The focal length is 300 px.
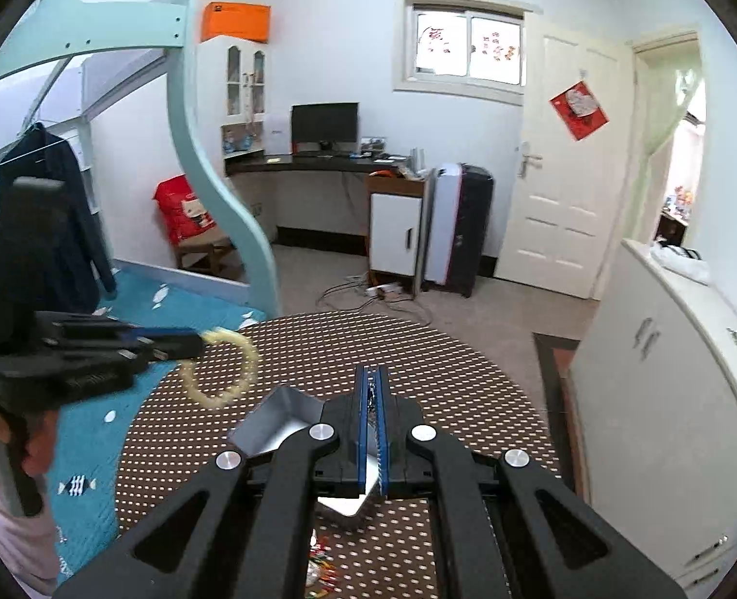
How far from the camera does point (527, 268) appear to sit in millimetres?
1990

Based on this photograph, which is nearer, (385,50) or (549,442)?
(549,442)

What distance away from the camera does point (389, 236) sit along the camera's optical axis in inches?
65.01

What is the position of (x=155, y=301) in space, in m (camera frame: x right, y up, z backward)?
(-0.872, -0.007, -1.003)

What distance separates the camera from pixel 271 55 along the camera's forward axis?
66.07 inches

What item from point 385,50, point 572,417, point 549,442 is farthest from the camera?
point 385,50

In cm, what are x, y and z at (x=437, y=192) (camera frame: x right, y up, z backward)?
(38.3, 59.7, -157.6)

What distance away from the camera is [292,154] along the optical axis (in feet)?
6.698

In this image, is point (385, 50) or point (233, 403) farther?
point (385, 50)

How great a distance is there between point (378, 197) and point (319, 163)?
18.70 inches

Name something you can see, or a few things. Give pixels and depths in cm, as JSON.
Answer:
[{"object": "box", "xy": [278, 421], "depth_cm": 33.1}]

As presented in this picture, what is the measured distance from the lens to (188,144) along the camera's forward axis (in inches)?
27.78

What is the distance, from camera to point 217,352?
439mm

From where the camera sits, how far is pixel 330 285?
2.003 m

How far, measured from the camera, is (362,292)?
193.0cm

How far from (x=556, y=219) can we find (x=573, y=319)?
0.700 metres

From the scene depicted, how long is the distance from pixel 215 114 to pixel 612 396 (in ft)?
8.545

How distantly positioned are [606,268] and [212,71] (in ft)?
10.236
